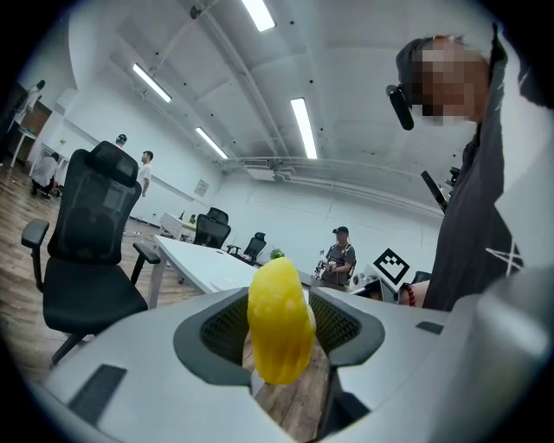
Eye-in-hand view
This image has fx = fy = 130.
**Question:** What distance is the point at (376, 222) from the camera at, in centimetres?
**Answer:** About 260 cm from the camera.

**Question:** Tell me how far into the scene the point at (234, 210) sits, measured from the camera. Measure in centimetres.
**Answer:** 429 cm or so.

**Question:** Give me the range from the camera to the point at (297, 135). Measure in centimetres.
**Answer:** Somewhere near 285 cm.

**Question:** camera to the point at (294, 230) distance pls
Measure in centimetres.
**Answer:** Approximately 330 cm.

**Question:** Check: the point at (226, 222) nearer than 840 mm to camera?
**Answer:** Nope.

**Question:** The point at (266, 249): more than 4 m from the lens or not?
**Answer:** Nope.

